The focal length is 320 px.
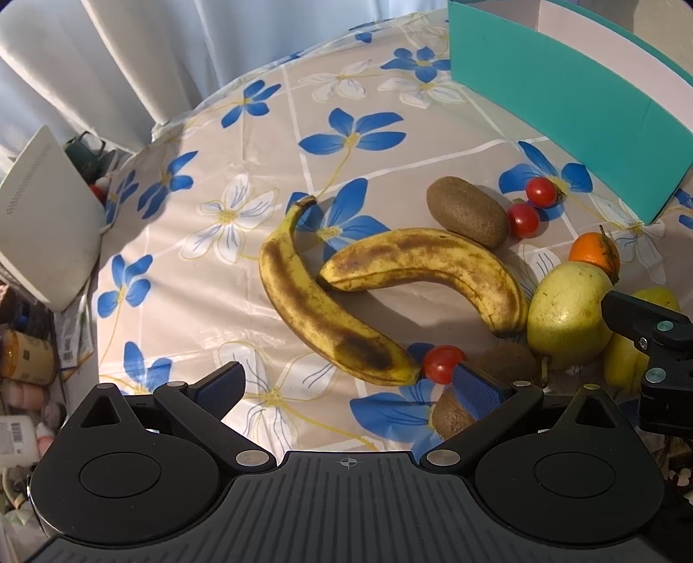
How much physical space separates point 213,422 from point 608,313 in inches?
6.33

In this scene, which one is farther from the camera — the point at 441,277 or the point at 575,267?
the point at 441,277

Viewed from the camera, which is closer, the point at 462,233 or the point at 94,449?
the point at 94,449

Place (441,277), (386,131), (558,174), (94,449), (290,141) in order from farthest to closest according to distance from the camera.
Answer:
(290,141) → (386,131) → (558,174) → (441,277) → (94,449)

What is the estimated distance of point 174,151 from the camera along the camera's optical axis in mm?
387

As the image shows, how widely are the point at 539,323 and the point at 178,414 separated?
0.176m

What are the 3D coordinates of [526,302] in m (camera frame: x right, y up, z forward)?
(0.112, -0.010, 0.180)

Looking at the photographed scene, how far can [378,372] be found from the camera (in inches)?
7.34

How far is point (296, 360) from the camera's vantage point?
0.224 metres

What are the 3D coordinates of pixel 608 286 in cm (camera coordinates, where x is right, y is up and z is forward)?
(15.1, 0.0, 14.3)

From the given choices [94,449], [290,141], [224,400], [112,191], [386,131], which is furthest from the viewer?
[112,191]

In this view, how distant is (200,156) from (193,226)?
4.72 inches

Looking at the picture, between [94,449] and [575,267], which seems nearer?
[94,449]

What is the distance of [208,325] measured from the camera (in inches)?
9.95

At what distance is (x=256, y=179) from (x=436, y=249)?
206mm

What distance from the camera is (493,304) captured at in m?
0.185

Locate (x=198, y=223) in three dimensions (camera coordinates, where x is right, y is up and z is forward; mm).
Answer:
(-153, 64, 307)

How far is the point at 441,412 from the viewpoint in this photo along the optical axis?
165 millimetres

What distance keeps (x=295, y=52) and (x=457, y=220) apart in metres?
0.501

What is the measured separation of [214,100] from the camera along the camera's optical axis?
434mm

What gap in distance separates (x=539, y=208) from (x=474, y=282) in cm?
10.9

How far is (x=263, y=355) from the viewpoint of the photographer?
0.231 m

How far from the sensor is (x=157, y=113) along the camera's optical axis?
420 millimetres
